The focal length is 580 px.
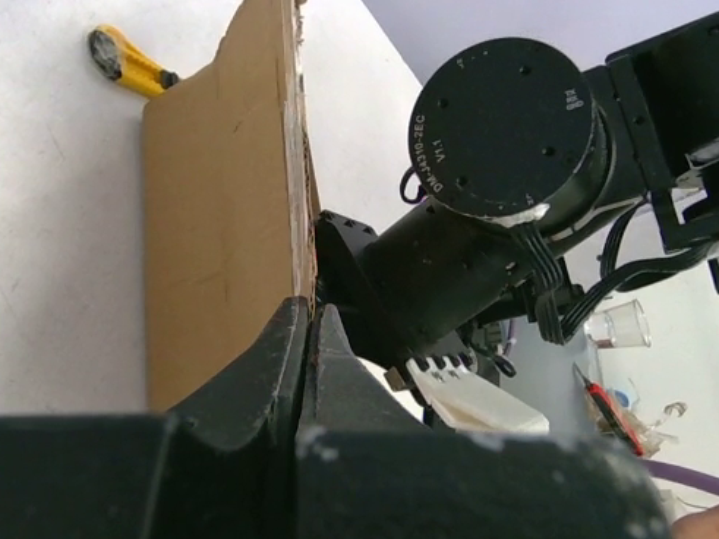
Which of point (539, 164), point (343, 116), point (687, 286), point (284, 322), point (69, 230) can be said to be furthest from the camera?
point (687, 286)

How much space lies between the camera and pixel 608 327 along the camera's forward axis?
3.535 feet

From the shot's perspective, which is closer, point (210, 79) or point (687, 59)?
point (687, 59)

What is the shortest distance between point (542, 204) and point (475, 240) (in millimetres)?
47

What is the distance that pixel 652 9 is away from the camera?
68.0 centimetres

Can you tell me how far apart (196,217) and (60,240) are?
0.07 meters

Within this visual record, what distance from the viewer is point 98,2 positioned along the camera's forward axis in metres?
0.34

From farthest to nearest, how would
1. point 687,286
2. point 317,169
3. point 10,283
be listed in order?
point 687,286, point 317,169, point 10,283

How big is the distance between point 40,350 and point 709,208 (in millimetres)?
298

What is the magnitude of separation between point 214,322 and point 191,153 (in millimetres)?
91

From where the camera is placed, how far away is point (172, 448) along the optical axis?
38mm

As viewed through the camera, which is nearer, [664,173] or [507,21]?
[664,173]

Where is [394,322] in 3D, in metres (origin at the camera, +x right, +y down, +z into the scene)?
(0.015, 0.023, 0.247)

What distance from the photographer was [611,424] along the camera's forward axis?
3.148ft

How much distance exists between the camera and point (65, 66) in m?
0.31

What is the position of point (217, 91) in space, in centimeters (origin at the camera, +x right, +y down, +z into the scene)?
(-6.8, -8.5, 26.8)

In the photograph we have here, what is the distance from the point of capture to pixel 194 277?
0.28 metres

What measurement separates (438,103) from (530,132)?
0.03 m

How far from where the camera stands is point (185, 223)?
29.0 cm

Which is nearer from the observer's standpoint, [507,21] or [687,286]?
[507,21]

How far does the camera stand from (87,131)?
313 mm

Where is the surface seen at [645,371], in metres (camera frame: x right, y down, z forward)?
(1.185, 0.422, 2.458)

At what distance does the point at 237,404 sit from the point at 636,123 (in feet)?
0.67
